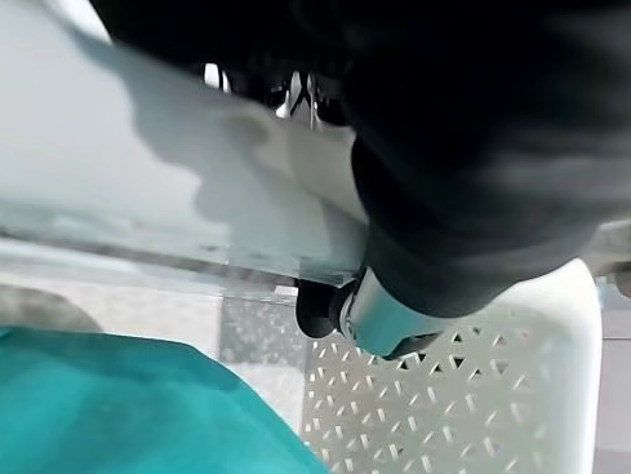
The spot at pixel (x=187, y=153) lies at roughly 7.0 centimetres from the camera.
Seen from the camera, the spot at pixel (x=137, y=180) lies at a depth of 6.8 centimetres.
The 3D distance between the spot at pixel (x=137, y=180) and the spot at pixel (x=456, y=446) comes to 16.9 centimetres.
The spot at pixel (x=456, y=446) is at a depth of 16.7 centimetres.
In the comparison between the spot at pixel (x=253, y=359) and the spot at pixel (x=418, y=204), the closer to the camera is the spot at pixel (x=418, y=204).
